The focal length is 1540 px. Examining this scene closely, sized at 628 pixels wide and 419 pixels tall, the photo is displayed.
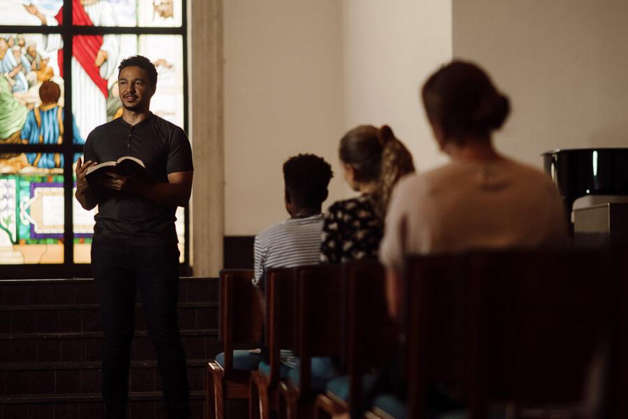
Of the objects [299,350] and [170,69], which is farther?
[170,69]

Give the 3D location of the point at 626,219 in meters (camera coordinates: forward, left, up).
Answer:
(7.54, -1.53, -0.05)

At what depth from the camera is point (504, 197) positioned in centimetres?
335

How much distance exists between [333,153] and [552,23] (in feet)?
16.9

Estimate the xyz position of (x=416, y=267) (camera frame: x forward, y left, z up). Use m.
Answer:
(2.97, -0.20, -0.11)

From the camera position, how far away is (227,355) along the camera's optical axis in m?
6.15

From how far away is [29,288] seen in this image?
419 inches

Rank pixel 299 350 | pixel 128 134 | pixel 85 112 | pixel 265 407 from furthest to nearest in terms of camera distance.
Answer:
pixel 85 112 → pixel 128 134 → pixel 265 407 → pixel 299 350

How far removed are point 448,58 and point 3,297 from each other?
3.68 meters

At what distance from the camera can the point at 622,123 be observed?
9099 mm

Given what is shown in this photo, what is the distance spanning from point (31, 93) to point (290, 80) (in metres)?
2.32

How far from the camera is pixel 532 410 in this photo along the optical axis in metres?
3.03

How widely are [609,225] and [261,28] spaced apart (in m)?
6.87

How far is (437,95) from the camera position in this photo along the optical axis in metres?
3.46

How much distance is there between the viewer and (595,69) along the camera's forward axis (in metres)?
9.05

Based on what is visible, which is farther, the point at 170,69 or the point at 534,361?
the point at 170,69

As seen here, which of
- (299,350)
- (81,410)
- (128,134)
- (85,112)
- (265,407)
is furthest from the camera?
(85,112)

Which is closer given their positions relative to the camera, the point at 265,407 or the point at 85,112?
the point at 265,407

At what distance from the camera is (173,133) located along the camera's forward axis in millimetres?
6750

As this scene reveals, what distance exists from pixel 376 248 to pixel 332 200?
30.3ft

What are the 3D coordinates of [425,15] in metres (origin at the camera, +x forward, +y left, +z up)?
(9.59, -0.70, 1.21)

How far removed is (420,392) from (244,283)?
123 inches

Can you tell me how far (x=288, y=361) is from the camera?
5682 mm
